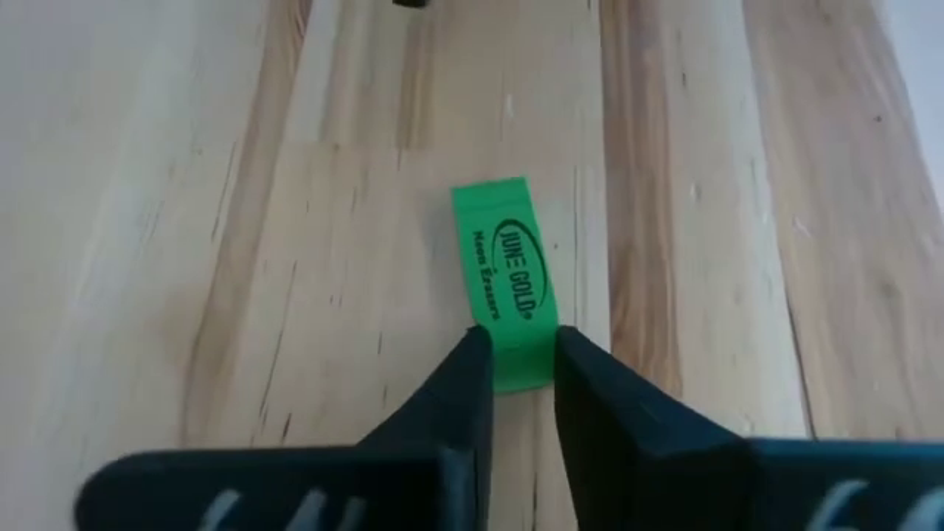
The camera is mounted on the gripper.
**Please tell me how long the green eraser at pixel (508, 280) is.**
1.8 in

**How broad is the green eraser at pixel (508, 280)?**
0.7 in

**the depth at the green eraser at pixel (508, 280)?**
4.0 in

